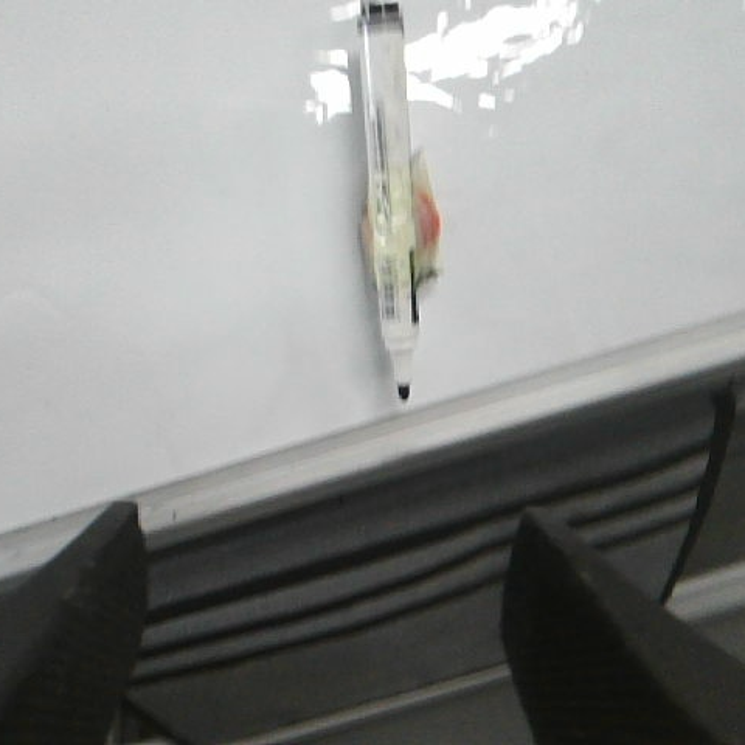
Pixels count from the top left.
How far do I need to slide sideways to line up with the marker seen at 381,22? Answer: Right 2.0 centimeters
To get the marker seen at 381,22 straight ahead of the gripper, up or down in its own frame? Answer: Up
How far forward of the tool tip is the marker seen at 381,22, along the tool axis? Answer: 18.0 centimeters
